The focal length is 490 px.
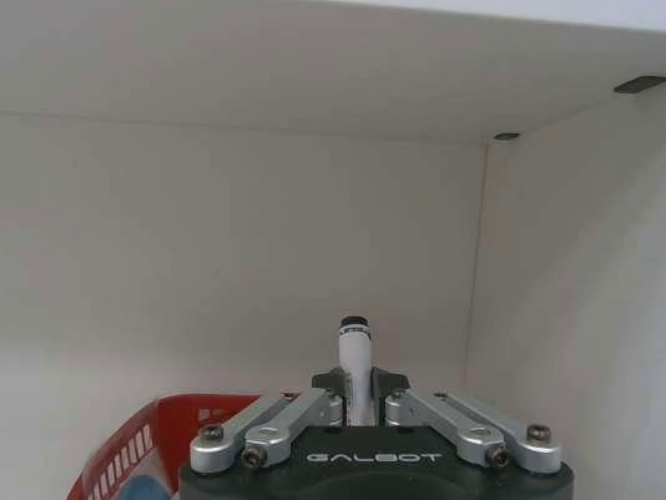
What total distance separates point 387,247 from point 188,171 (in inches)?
6.33

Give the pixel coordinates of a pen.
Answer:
[354,365]

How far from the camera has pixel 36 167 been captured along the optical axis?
1.189 ft

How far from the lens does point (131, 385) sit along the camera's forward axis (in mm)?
377

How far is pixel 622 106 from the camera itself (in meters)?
0.210

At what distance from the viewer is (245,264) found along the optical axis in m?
0.375

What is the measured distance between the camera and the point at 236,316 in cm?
37.8

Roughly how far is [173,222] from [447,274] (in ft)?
0.703

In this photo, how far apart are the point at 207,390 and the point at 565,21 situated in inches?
13.36

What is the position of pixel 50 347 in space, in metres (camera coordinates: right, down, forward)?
(-0.219, 0.076, 0.372)

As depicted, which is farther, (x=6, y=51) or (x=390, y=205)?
(x=390, y=205)

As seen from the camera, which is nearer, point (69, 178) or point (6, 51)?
point (6, 51)

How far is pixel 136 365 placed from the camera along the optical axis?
1.234 ft

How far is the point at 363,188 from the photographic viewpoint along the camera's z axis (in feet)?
1.227

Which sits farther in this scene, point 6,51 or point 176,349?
point 176,349

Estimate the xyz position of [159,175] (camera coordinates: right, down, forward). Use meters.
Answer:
(-0.130, -0.056, 0.367)

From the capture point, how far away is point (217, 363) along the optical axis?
0.379m
